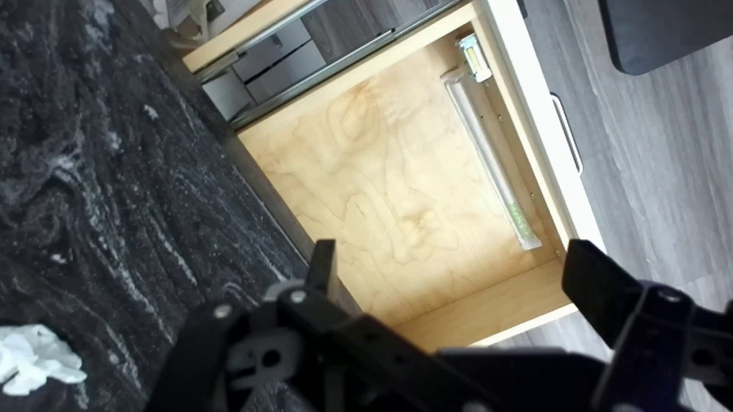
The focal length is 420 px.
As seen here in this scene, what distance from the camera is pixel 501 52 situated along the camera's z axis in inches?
13.94

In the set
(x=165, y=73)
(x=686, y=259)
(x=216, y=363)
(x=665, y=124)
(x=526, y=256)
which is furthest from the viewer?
(x=686, y=259)

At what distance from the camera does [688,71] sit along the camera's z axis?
3.616ft

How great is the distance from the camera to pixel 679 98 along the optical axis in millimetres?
1128

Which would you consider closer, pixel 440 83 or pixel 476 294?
pixel 440 83

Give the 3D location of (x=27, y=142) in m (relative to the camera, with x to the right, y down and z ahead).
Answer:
(-0.246, -0.046, 0.308)

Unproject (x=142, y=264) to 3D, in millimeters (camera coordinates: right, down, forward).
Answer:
(-187, 49, 355)

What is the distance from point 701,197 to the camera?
1.262m

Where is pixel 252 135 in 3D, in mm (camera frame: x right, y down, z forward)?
(-103, -64, 384)

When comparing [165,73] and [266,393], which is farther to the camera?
[266,393]

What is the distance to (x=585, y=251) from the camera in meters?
0.146

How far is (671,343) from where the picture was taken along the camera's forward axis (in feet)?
0.290

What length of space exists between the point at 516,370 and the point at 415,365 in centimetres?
2.4

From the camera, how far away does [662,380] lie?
0.253ft

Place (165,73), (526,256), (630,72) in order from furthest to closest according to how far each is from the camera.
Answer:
(526,256) → (630,72) → (165,73)

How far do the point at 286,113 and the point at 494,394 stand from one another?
1.083 feet

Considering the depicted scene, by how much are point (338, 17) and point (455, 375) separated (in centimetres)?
41.3

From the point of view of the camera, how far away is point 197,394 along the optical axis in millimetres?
80

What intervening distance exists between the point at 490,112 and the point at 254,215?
268 millimetres

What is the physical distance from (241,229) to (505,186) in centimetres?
29.8

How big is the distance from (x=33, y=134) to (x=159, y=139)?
8.9 centimetres

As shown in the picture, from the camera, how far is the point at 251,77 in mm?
437

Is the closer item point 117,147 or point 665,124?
point 117,147
